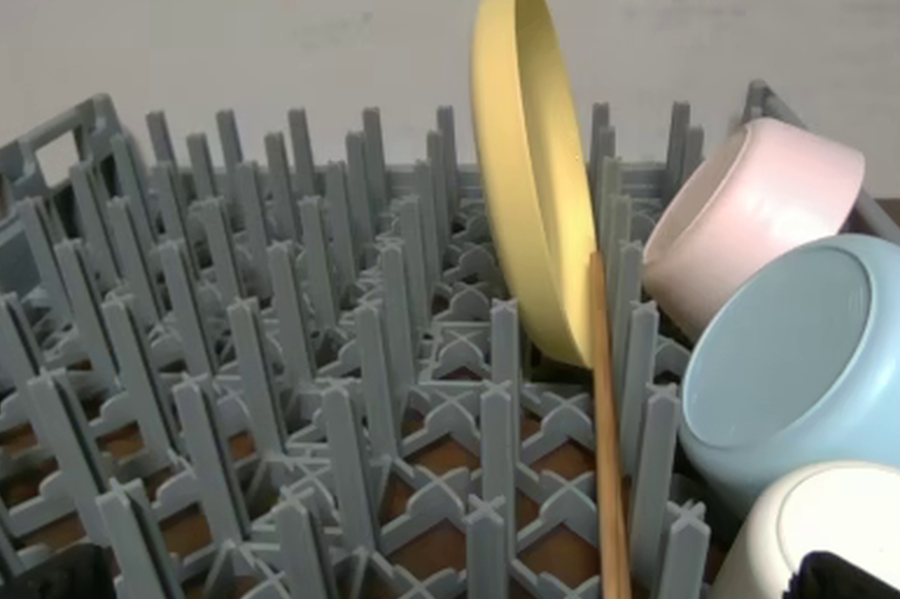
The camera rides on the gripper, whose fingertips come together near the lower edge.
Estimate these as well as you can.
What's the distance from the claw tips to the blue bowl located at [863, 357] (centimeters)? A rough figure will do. I estimate 18 cm.
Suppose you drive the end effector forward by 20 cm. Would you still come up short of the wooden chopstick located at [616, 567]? No.
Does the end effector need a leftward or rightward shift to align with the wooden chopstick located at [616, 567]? The wooden chopstick located at [616, 567]? right.
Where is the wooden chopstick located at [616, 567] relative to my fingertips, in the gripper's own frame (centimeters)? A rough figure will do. Shift 5 cm right, 11 cm down and 12 cm forward.
